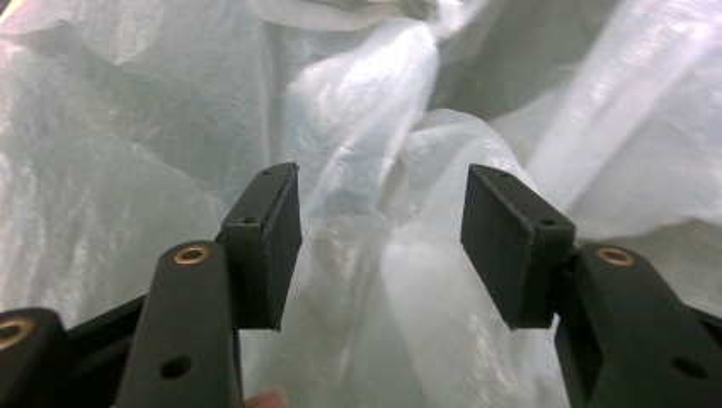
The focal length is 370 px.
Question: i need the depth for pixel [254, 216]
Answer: 8.1 cm

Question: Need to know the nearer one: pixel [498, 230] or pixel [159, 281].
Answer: pixel [159, 281]

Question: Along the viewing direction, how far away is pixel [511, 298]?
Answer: 8.4 cm

